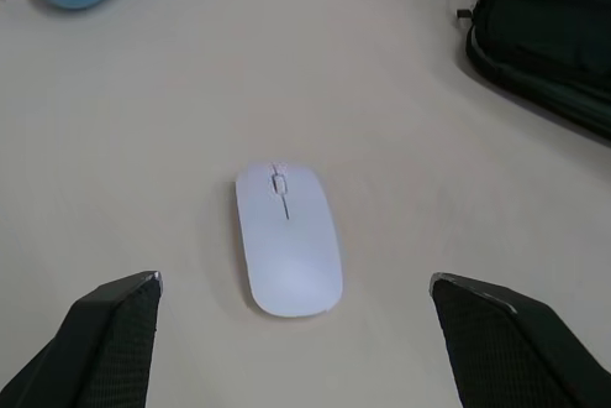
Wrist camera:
The mouse — depth, in centimetres? Answer: About 27.9 centimeters.
Determine whether the mouse is wider than 10 centimeters. Answer: no
